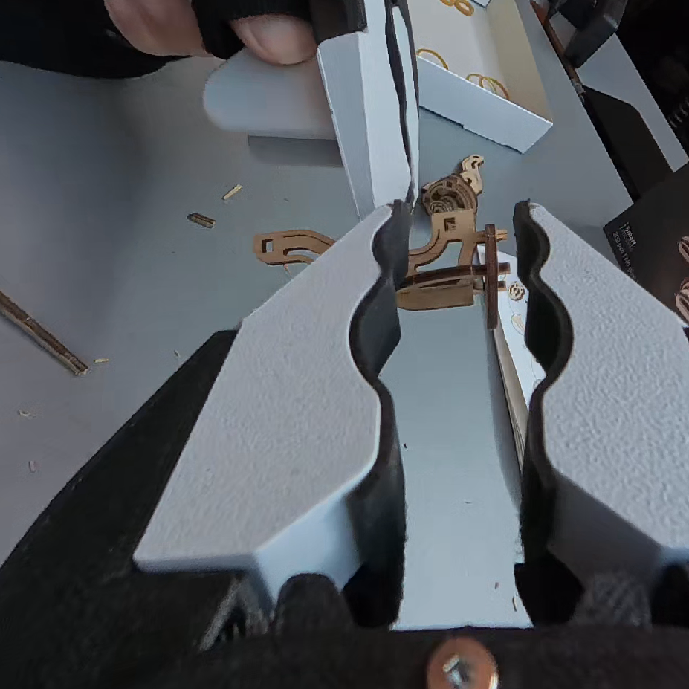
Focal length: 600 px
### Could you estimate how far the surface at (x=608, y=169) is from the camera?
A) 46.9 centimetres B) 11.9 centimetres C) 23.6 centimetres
A

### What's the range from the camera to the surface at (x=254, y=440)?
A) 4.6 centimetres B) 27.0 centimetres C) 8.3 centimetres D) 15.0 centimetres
C

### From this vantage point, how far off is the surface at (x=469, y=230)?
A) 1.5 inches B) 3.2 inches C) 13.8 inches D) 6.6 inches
D

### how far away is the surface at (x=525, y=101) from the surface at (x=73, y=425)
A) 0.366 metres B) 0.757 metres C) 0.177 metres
A

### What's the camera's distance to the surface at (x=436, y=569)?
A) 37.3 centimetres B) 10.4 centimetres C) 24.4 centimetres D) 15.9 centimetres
C

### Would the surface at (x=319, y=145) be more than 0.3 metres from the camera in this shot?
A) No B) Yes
A

